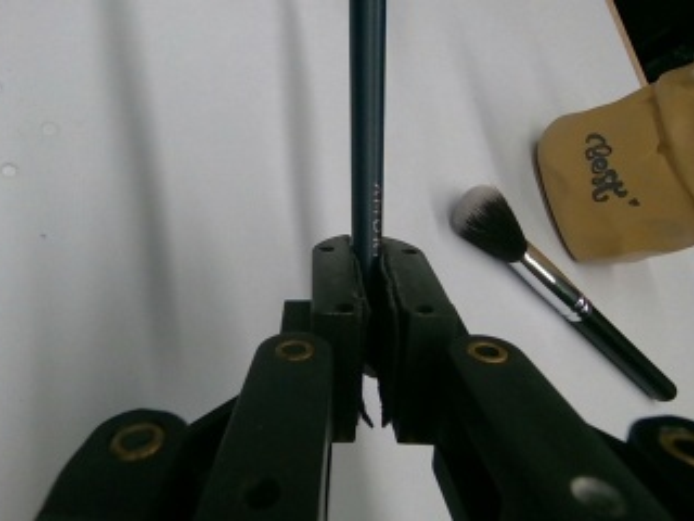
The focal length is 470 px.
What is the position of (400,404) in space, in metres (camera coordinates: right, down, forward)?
(0.009, 0.024, 0.080)

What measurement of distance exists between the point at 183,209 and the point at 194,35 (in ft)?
0.206

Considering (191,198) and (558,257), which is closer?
(191,198)

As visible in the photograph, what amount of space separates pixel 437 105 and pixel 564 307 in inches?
4.20

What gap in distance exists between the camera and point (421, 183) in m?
0.194

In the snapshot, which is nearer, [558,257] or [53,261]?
[53,261]

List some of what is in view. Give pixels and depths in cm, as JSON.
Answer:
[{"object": "cup", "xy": [660, 172], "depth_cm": 20.1}]

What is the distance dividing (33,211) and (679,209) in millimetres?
232

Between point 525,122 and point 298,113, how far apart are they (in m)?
0.151

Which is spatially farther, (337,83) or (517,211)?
(517,211)

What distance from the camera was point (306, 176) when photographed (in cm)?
16.0

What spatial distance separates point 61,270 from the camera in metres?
0.108

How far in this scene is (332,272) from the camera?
0.300ft

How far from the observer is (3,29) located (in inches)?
4.59

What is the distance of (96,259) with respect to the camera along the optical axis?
0.370ft

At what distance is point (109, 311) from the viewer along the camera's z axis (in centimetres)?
11.1

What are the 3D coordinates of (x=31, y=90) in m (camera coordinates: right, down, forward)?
(-0.081, -0.044, 0.116)

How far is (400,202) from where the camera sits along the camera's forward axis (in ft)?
0.599
